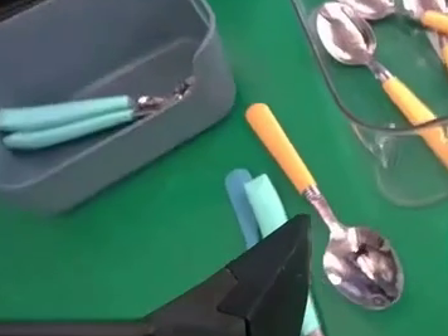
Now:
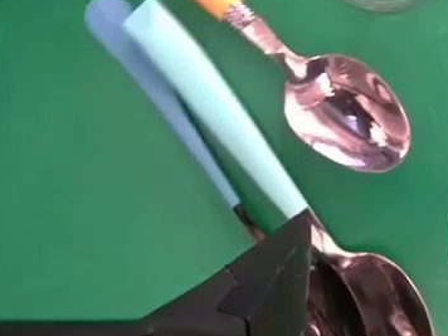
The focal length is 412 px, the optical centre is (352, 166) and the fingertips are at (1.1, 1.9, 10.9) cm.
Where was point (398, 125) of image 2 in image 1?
[392, 268]
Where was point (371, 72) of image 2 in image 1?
[382, 236]
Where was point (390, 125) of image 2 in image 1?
[388, 272]
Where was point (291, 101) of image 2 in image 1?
[328, 251]
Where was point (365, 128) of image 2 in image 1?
[371, 273]
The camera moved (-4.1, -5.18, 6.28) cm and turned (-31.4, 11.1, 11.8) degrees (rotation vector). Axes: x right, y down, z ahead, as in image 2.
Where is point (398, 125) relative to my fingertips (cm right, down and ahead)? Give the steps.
Match in image 1: (392, 268)
Lens distortion: small
Without the rotation = (392, 268) rotated by (31.4, -11.1, -11.8) degrees = (307, 35)
Parallax in x = 307 - 398 = -91 px
Pixels from centre = 307 - 352 = -45 px
Depth = (focal length * move right - pixels from centre * move ahead) / parallax = (412 * (-4.1) - (-45) * 6.28) / (-91) = (-1689.2 - (-282.6)) / (-91) = -1406.6 / (-91) = 15.5 cm
Right of the camera = (x - centre x) * depth / focal length = (398 - 352) * 15.5 / 412 = 1.7 cm
Down from the camera = (y - centre y) * depth / focal length = (125 - 166) * 15.5 / 412 = -1.5 cm
From the fingertips = (right, down, depth) - fingertips = (1.7, -1.5, 15.5) - (1.1, 1.9, 10.9) = (0.6, -3.4, 4.6) cm
Would closing now pinch that exact spot? no
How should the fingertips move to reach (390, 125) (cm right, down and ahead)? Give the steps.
Match in image 1: (388, 272)
Lens distortion: small
Without the rotation = (388, 272) rotated by (31.4, -11.1, -11.8) degrees = (304, 40)
Parallax in x = 304 - 390 = -86 px
Pixels from centre = 304 - 352 = -48 px
Depth = (focal length * move right - pixels from centre * move ahead) / parallax = (412 * (-4.1) - (-48) * 6.28) / (-86) = (-1689.2 - (-301.44)) / (-86) = -1387.76 / (-86) = 16.1 cm
Right of the camera = (x - centre x) * depth / focal length = (390 - 352) * 16.1 / 412 = 1.5 cm
Down from the camera = (y - centre y) * depth / focal length = (125 - 166) * 16.1 / 412 = -1.6 cm
From the fingertips = (right, down, depth) - fingertips = (1.5, -1.6, 16.1) - (1.1, 1.9, 10.9) = (0.4, -3.5, 5.2) cm
Would closing now pinch that exact spot? no
